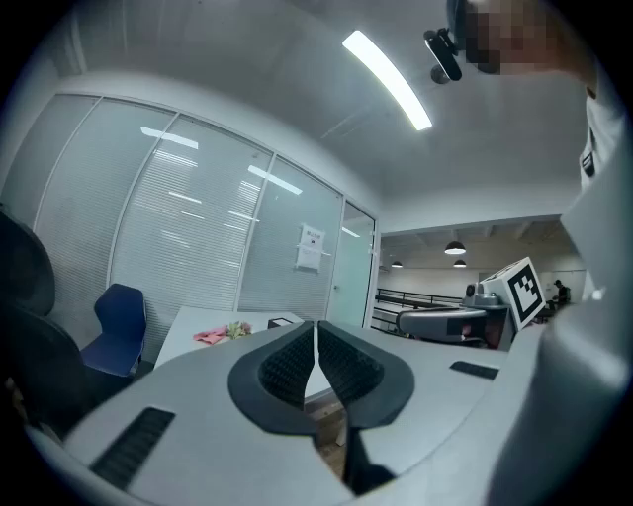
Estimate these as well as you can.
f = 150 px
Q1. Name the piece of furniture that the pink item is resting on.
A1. A white table

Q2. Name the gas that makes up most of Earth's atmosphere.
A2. Nitrogen

Q3. So how far is the pink cloth seen at column 209, row 335 from pixel column 400, row 181 in m? Round it.
A3. approximately 3.5 meters

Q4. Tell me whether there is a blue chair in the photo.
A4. Yes, there is

Q5. distance from camera to the pink cloth seen at column 209, row 335 in m? Round it.
A5. approximately 0.6 meters

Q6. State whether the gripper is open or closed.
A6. The gripper is nearly closed, with only a narrow gap between its fingertips.

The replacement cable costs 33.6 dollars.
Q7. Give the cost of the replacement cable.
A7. 33.6 dollars

